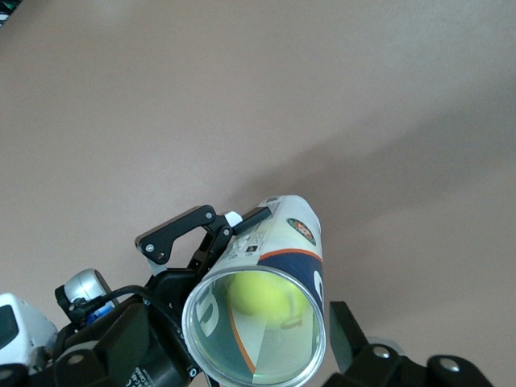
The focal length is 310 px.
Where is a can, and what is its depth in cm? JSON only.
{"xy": [253, 314], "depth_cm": 20.6}
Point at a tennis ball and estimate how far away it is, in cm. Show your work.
Pixel: (256, 293)
Edges: (232, 280), (301, 315)
Size in the image = sqrt((301 - 232)^2 + (315 - 280)^2) = 77 px
Actual size ≈ 5.1 cm
Depth = focal length * actual size / size in the image = 310 * 5.1 / 77 = 20.5 cm
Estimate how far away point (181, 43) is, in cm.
37.8
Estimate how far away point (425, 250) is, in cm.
37.3
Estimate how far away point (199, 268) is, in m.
0.231
